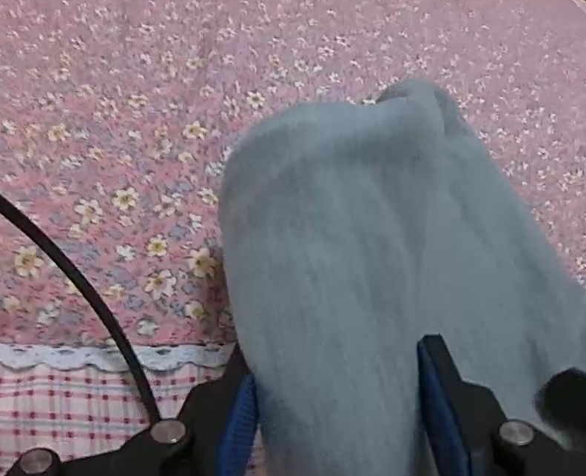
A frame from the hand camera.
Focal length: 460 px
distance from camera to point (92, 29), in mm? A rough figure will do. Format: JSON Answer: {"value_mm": 243}
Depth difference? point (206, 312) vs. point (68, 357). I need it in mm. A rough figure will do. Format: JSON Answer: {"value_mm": 25}
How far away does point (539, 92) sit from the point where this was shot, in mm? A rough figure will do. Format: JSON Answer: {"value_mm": 339}
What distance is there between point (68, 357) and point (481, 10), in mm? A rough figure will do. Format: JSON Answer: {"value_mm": 528}
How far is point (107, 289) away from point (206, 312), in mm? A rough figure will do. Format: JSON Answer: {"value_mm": 37}
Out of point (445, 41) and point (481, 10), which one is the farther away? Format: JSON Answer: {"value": "point (481, 10)"}
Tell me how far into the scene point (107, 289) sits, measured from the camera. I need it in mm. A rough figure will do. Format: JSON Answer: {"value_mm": 152}
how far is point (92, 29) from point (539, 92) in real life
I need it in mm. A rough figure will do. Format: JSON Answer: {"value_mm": 354}
